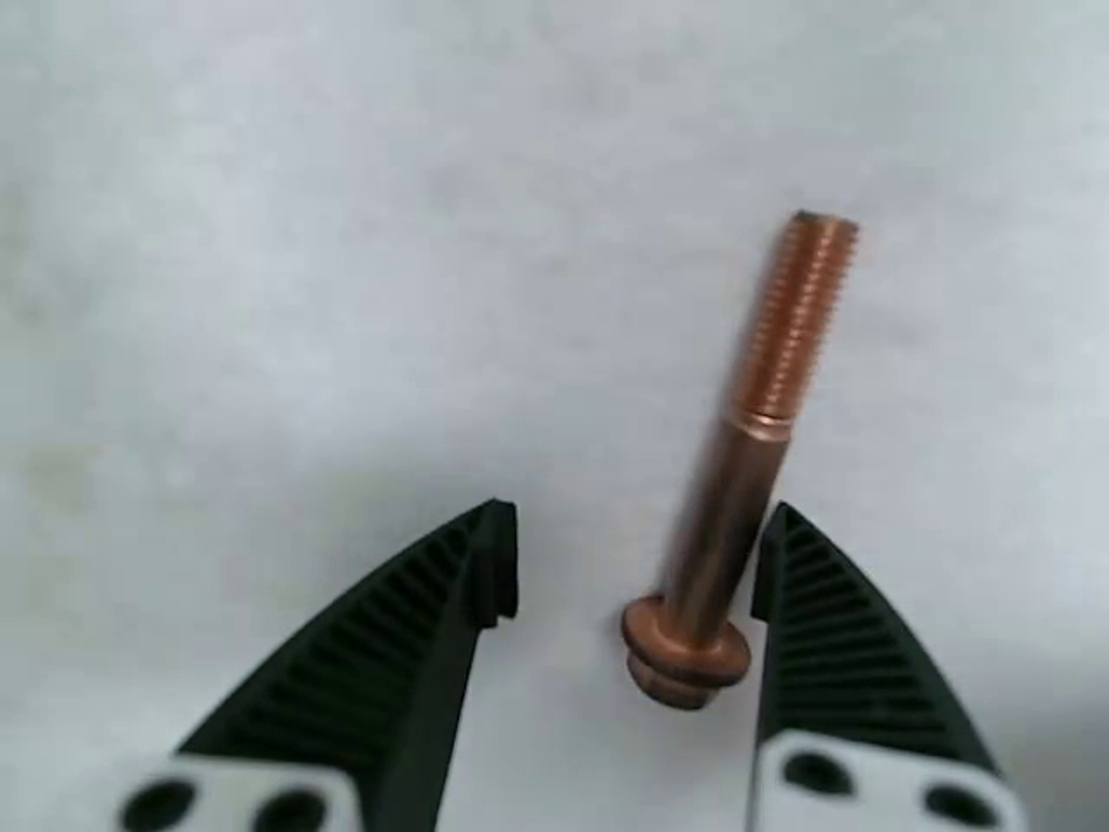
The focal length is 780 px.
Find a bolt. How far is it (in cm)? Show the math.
Location: (737, 470)
Opposite edges: (670, 704), (794, 215)
Span in pixels = sqrt((794 - 670)^2 + (704 - 215)^2) = 504 px
Real span ≈ 8.4 cm
Depth = focal length * real span / span in pixels = 780 * 8.4 / 504 = 13.0 cm
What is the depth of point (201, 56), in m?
0.10
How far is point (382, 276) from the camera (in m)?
0.12
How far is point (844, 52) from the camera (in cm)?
10.3
